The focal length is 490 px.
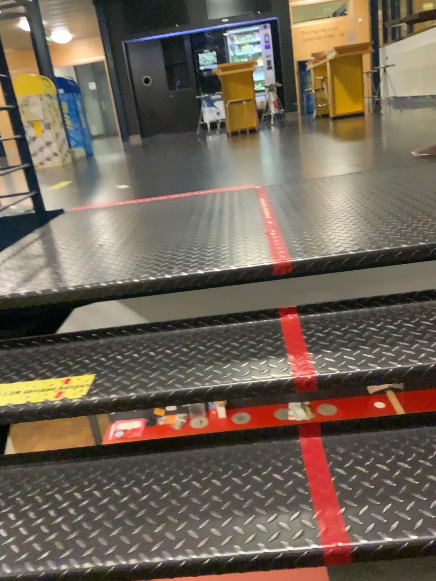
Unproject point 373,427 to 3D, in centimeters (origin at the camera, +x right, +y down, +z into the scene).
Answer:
(36, 31, 113)

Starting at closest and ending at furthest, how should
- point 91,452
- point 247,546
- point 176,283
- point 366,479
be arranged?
1. point 247,546
2. point 366,479
3. point 91,452
4. point 176,283

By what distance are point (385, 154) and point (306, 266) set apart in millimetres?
1923

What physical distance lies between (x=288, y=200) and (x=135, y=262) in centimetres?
79

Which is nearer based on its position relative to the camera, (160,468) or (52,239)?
(160,468)

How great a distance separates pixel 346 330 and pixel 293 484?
42cm

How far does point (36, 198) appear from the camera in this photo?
2.56 m

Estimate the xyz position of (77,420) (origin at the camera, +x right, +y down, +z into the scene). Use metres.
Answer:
(-0.33, 0.31, 1.17)

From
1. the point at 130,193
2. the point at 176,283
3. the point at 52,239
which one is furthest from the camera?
the point at 130,193

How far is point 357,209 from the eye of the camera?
171 centimetres

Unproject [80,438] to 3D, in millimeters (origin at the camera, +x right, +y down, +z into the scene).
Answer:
(-331, 356, 1174)

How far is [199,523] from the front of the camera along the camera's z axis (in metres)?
0.95

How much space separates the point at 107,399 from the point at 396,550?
0.65 meters

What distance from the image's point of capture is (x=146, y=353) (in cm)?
127

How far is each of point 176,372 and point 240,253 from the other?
433 millimetres

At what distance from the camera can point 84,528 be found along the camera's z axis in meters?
0.98

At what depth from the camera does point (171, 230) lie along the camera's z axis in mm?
1779

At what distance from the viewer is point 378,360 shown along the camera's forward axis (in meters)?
1.10

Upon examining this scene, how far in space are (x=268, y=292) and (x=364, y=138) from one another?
6.23 feet

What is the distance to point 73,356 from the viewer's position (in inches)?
51.6

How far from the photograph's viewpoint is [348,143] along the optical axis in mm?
3512

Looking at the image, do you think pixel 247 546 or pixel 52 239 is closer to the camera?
pixel 247 546

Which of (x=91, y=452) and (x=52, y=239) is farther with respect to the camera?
(x=52, y=239)
